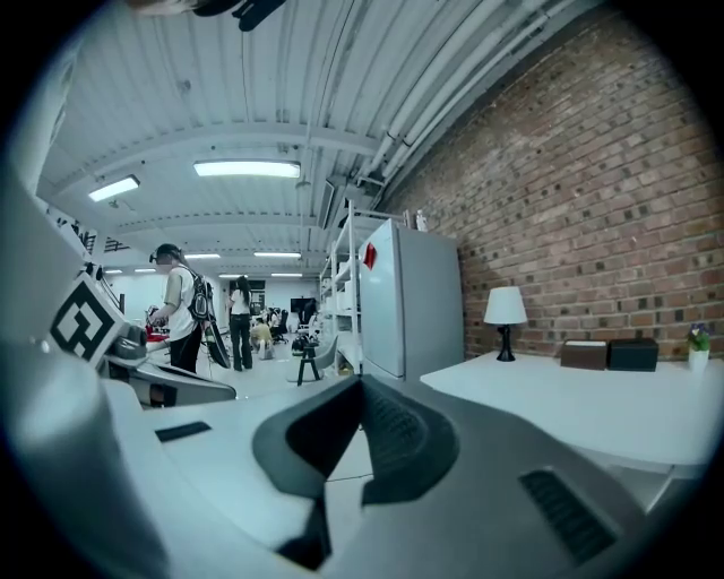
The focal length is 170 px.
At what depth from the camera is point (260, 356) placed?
291.7 centimetres

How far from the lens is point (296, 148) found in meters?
1.602

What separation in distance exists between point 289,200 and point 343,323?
7.296 ft

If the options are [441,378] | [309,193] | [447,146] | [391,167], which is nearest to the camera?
[441,378]

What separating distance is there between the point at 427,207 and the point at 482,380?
1.479m

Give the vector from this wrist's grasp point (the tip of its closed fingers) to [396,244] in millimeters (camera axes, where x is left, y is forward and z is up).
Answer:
(-181, 781, 294)

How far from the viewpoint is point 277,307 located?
375.3 centimetres

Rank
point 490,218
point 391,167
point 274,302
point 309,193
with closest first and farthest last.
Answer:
point 490,218 → point 391,167 → point 309,193 → point 274,302

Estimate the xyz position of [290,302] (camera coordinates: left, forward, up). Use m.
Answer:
(1.758, 3.864, -0.307)

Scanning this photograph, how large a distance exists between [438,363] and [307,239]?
370.5 cm

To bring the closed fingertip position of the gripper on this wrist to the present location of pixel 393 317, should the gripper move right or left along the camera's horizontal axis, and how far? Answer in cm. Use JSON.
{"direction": "right", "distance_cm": 15.7}

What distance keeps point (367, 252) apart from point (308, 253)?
10.782ft

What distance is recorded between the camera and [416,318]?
886mm

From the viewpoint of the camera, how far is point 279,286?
383.8 cm

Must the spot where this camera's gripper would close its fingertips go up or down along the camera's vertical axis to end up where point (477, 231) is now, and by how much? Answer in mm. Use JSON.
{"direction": "up", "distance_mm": 450}

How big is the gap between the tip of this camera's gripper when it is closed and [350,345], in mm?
1922

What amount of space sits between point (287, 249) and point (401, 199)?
3.222 metres

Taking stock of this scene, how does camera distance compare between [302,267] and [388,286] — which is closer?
[388,286]

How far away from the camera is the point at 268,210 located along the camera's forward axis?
2724 mm

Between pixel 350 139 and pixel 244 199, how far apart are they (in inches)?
77.92

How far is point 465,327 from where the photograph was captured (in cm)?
109.7

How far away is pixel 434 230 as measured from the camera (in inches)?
54.87

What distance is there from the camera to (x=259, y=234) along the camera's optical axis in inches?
132.12

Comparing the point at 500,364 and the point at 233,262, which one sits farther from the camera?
the point at 233,262

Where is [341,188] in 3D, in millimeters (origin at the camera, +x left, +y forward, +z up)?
(304, 2061, 1350)

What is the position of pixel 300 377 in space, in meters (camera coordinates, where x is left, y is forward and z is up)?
(0.527, 1.275, -0.726)

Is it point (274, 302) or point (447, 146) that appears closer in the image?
point (447, 146)
